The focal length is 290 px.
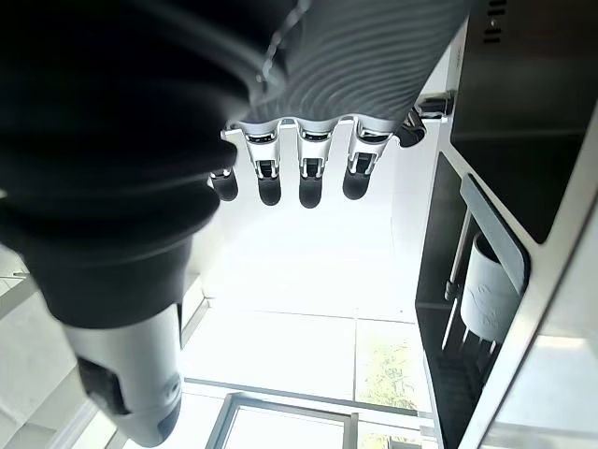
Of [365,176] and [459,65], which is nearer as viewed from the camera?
[365,176]

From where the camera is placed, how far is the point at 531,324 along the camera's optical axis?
0.204 metres

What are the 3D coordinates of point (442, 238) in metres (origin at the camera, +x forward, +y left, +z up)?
(0.574, -0.305, 0.004)

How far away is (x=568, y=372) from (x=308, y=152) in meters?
0.196

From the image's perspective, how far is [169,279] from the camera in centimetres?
7.0

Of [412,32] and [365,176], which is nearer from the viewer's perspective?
[412,32]

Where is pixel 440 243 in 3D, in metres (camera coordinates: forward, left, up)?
(0.581, -0.305, -0.007)

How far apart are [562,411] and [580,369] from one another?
3.4cm

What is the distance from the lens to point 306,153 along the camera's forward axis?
0.159 metres

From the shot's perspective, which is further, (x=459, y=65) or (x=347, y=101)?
(x=459, y=65)

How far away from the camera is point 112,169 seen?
0.159 feet

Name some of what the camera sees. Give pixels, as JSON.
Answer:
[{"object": "cup", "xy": [490, 286]}]

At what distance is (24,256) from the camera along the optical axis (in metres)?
0.054

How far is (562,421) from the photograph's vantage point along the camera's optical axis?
0.174m

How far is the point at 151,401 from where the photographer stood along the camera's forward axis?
3.18 inches

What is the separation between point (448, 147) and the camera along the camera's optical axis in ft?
1.492

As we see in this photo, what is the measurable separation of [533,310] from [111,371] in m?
0.248

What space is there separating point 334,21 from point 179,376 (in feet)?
0.343
